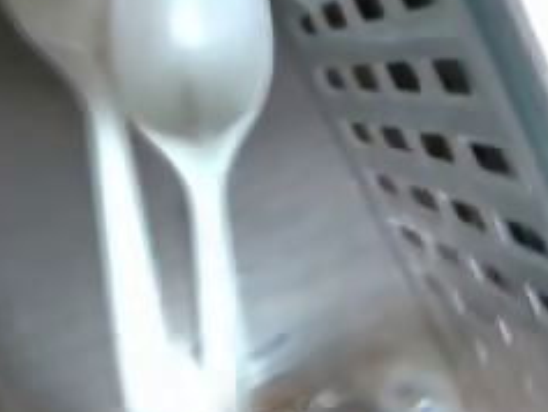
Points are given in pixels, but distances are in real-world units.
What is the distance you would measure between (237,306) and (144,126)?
0.05 meters

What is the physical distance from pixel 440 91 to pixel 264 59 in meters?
0.07

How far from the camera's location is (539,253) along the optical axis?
11.7 centimetres

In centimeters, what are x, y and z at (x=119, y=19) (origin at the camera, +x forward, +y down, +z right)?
(17.2, -4.3, -3.6)

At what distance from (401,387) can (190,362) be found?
0.06 meters

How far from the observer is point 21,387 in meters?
0.19

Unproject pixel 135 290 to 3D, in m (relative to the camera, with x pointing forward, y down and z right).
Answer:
(0.187, 0.021, -0.035)

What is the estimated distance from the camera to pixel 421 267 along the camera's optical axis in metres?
0.18

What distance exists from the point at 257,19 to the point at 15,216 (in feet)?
0.25

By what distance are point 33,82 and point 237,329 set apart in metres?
0.08

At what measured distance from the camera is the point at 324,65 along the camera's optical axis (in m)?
0.17

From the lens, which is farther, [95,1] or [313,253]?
[313,253]

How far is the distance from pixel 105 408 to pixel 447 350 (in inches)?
3.56

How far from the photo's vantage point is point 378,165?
172 mm

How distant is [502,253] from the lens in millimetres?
131

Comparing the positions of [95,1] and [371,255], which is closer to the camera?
[95,1]

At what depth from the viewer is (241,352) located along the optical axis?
0.643ft

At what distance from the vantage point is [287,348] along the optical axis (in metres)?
0.20

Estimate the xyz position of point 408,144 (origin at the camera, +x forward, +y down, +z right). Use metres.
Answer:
(0.147, -0.011, 0.025)

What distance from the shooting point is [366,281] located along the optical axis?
0.20 meters
